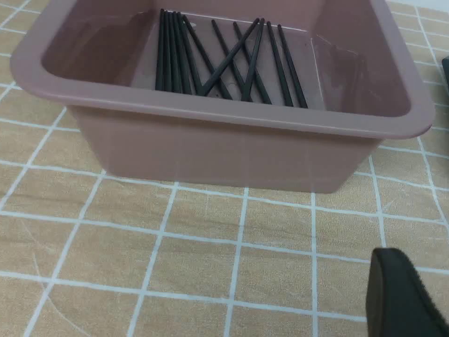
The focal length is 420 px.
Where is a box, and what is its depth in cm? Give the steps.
Position in the image: (233, 145)
Opposite edges: (39, 96), (430, 96)
Size in pixels = 430 - 39 = 391 px
Physical size: about 21.2 cm
Depth = focal length * physical size / size in pixels = 420 * 21.2 / 391 = 22.8 cm
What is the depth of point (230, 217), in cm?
28.1
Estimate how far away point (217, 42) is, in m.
0.431
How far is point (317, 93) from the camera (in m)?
0.400
